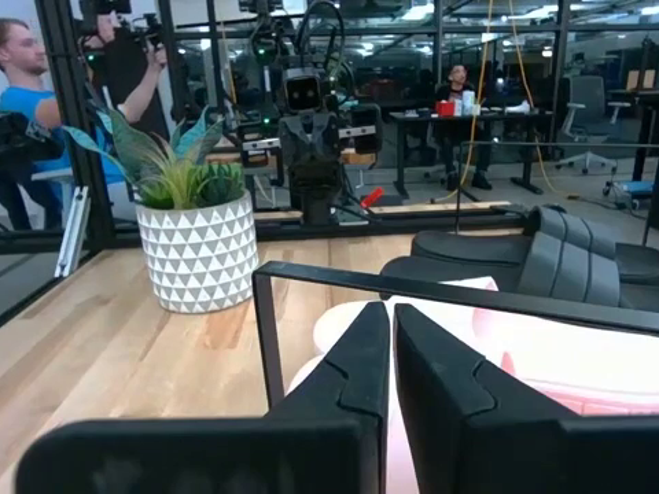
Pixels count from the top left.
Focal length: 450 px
1. Quick one: depth of point column 613, row 362?
around 0.273m
2. Kindly provide the distance between point column 305, row 217 and point column 613, row 362.
around 0.565m
3. Nearer to camera: point column 613, row 177, or point column 615, row 395?
point column 615, row 395
4. Roughly how far is point column 489, row 154 from point column 608, row 303 in the actual scene?
around 4.947m
